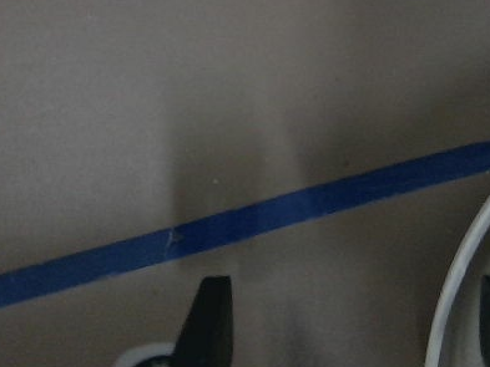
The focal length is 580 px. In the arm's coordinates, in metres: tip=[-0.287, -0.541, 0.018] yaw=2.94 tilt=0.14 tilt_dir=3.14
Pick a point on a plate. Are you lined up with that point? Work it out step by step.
Plate: at (486, 251)
Going straight down, the gripper lands at: (339, 273)
Offset right in the picture ≈ 0.042 m
Offset up in the picture ≈ 0.010 m
Picture right, in the arm's axes = (cos(yaw), sin(yaw)) = (cos(2.94), sin(2.94)) = (-0.980, 0.200)
Picture up, in the arm's axes = (-sin(yaw), cos(yaw)) = (-0.200, -0.980)
Move = offset right × picture right + offset up × picture up = 0.042 × (-0.980, 0.200) + 0.010 × (-0.200, -0.980) = (-0.043, -0.001) m
Goal = tip + move = (-0.287, -0.541) + (-0.043, -0.001) = (-0.330, -0.542) m
Distance to move = √((-0.043)² + (-0.001)²) = 0.043 m
Lined up (within 0.02 m)? 0.043 ≥ 0.02, so no
